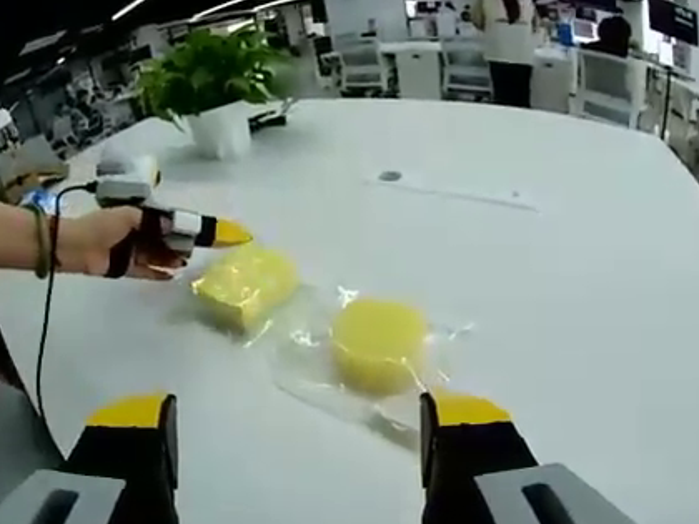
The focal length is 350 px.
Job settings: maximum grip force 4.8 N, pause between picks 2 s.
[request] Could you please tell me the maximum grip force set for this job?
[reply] The maximum grip force is set to 4.8 N.
[request] Give me the range from the camera to the point at (378, 341). In centimetres, please.
[reply] 27.1
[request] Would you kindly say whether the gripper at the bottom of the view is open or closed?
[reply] It is open.
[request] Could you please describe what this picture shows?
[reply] A gripper with yellow-tipped fingers faces two yellow items in clear plastic wrapping on a white table, while a hand wearing another yellow-tipped device reaches in from the left and an office fills the background.
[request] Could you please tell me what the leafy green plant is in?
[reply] The leafy green plant is in a white pot.
